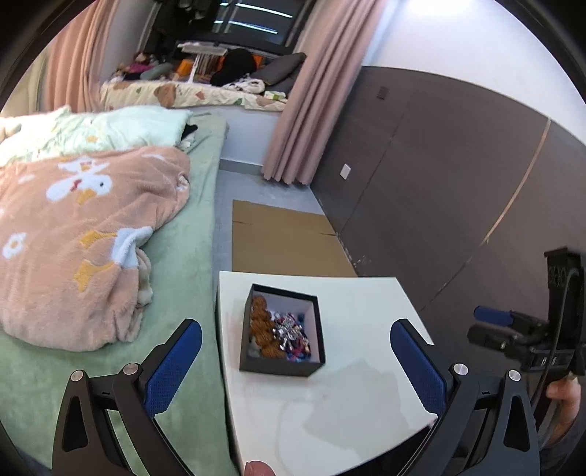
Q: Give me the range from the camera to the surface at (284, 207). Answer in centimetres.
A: 155 cm
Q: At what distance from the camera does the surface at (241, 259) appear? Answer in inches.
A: 42 in
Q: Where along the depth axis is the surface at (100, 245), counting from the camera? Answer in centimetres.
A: 24 cm
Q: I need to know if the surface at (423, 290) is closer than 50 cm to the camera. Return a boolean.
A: False
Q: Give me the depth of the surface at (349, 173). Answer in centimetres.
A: 141 cm
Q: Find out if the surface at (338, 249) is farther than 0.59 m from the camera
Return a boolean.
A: True
